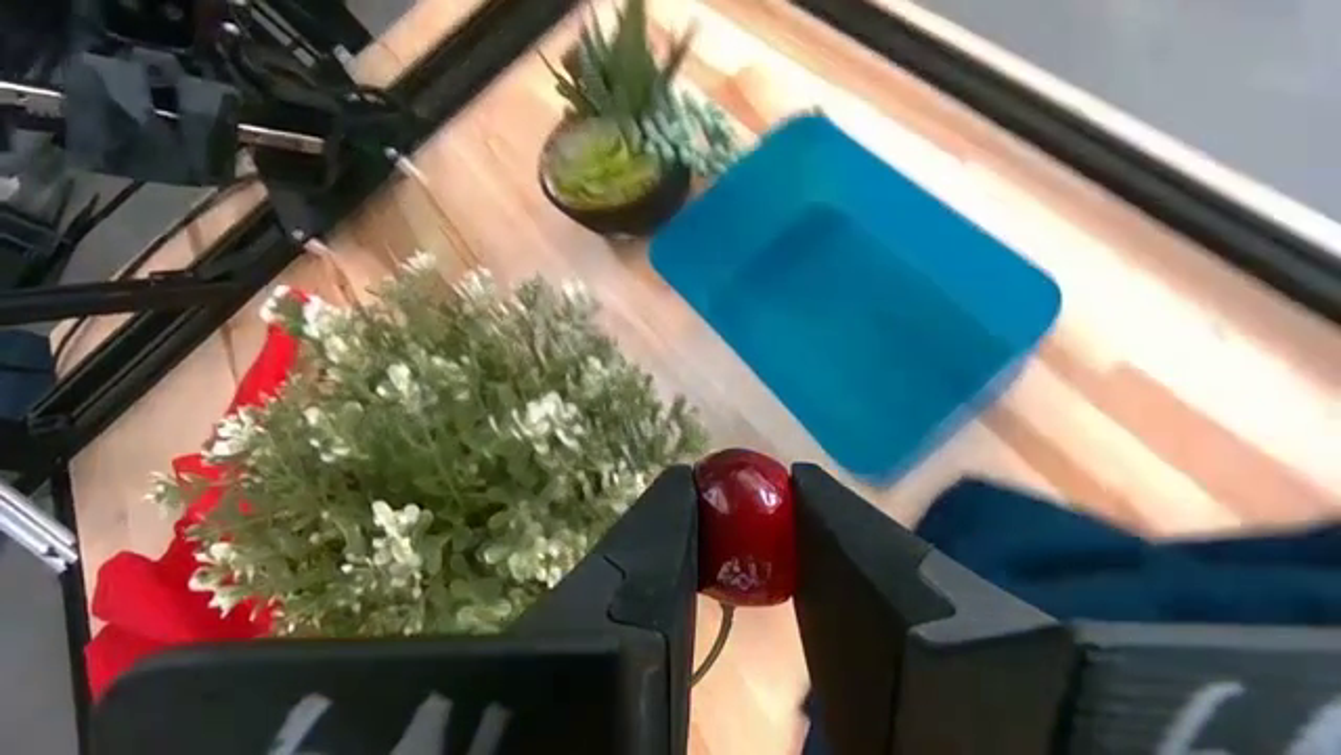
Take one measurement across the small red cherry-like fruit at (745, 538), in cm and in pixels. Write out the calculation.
True size ≈ 2.3 cm
Edge pixels: (742, 449), (748, 604)
Size in the image = sqrt((748 - 742)^2 + (604 - 449)^2) = 155 px
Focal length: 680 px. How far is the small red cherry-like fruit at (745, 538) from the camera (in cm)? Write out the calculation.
Distance from the camera = focal length * true size / size in the image = 680 * 2.3 / 155 = 10.1 cm
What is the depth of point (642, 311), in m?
0.45
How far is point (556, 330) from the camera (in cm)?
26.7
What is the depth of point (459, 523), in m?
0.24
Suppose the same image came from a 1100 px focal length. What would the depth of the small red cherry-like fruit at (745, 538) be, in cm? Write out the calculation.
Distance from the camera = focal length * true size / size in the image = 1100 * 2.3 / 155 = 16.3 cm
